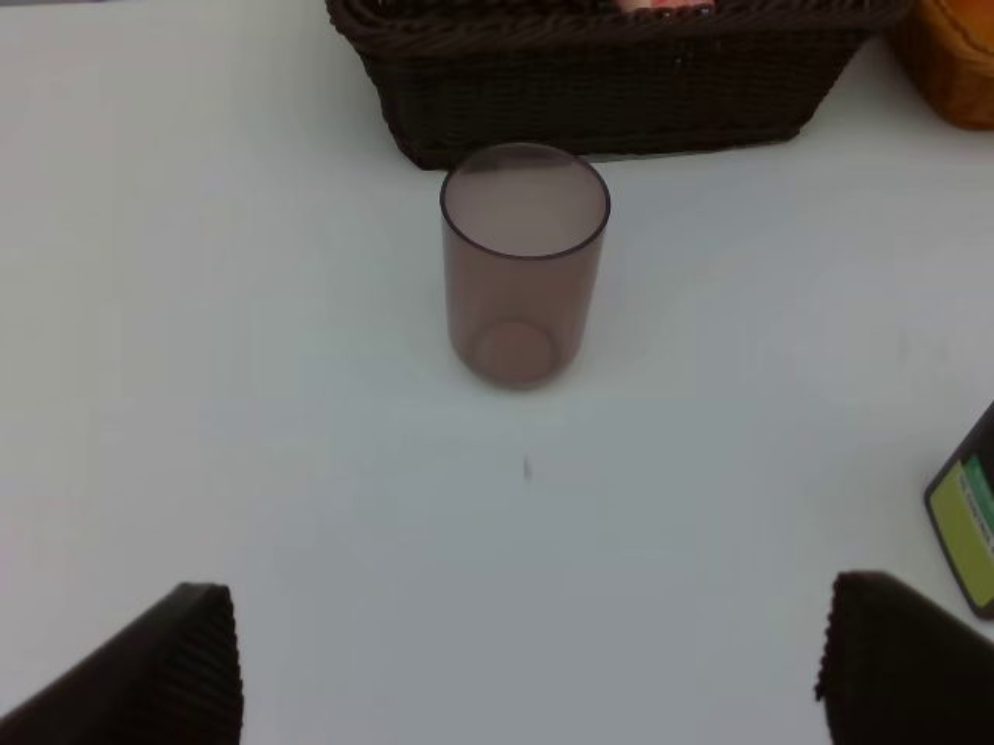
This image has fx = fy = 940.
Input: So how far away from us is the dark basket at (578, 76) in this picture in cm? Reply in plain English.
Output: The depth is 47.4cm.
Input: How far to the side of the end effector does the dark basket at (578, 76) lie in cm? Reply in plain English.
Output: Roughly 3.6cm right for the dark basket at (578, 76).
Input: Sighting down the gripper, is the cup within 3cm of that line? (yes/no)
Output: Yes
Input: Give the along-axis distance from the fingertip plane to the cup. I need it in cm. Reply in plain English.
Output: Something like 29.4cm.
